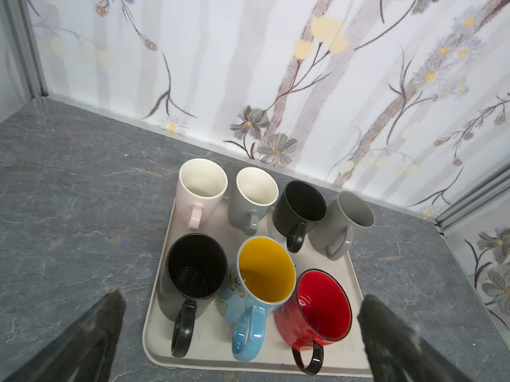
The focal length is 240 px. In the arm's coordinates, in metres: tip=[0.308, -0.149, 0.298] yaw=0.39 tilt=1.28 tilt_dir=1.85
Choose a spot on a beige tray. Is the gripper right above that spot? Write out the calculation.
Beige tray: at (157, 357)
Spot straight below the gripper: below the picture
Offset right in the picture ≈ -0.003 m
Offset up in the picture ≈ 0.026 m
Picture right, in the arm's axes = (cos(yaw), sin(yaw)) = (cos(0.39), sin(0.39)) = (0.925, 0.380)
Picture up, in the arm's axes = (-sin(yaw), cos(yaw)) = (-0.380, 0.925)
Move = offset right · picture right + offset up · picture up = -0.003 · (0.925, 0.380) + 0.026 · (-0.380, 0.925) = (-0.013, 0.023) m
New position = tip + move = (0.308, -0.149) + (-0.013, 0.023) = (0.295, -0.126) m
Distance to move = √((-0.013)² + 0.023²) = 0.026 m
Lined up (within 0.02 m)? 0.026 ≥ 0.02, so no
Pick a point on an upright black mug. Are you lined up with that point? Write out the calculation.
Upright black mug: at (196, 272)
Spot straight below the gripper: below the picture
Offset right in the picture ≈ 0.031 m
Offset up in the picture ≈ 0.127 m
Picture right, in the arm's axes = (cos(yaw), sin(yaw)) = (cos(0.39), sin(0.39)) = (0.925, 0.380)
Picture up, in the arm's axes = (-sin(yaw), cos(yaw)) = (-0.380, 0.925)
Move = offset right · picture right + offset up · picture up = 0.031 · (0.925, 0.380) + 0.127 · (-0.380, 0.925) = (-0.020, 0.129) m
New position = tip + move = (0.308, -0.149) + (-0.020, 0.129) = (0.288, -0.020) m
Distance to move = √((-0.020)² + 0.129²) = 0.131 m
Lined up (within 0.02 m)? 0.131 ≥ 0.02, so no
